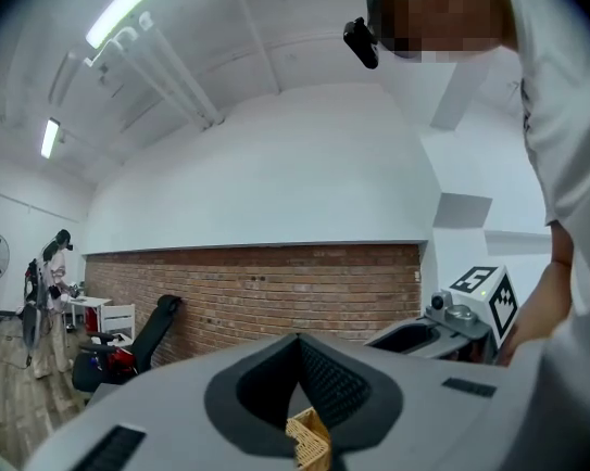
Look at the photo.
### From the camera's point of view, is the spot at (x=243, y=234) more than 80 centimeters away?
yes

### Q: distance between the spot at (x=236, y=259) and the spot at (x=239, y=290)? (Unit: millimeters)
229 millimeters

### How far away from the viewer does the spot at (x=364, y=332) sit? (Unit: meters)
0.872 meters

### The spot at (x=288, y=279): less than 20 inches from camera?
no

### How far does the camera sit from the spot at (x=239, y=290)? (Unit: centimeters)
111.4 centimeters

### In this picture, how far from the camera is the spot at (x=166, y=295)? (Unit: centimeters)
117.1 centimeters

